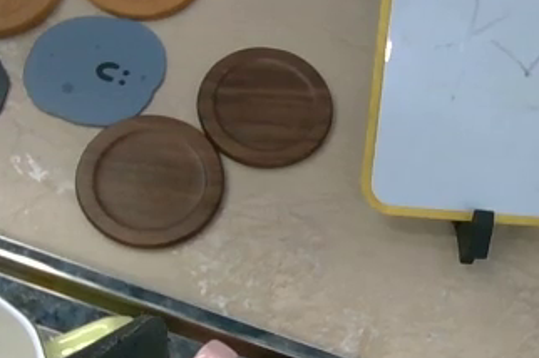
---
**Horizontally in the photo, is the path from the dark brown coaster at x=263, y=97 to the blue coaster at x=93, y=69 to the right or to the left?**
left

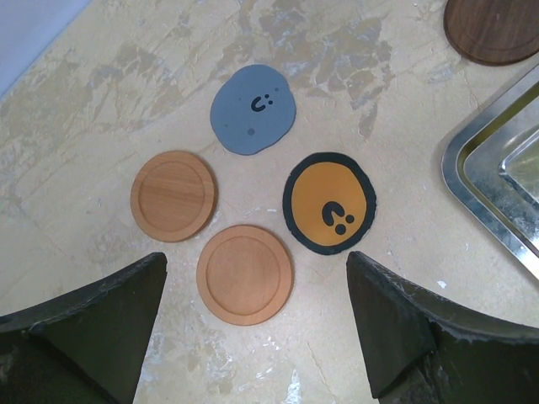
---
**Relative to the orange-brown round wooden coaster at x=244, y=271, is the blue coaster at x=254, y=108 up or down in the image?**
up

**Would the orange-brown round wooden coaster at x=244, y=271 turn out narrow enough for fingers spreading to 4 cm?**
no

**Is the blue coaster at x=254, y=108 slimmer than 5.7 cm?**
no

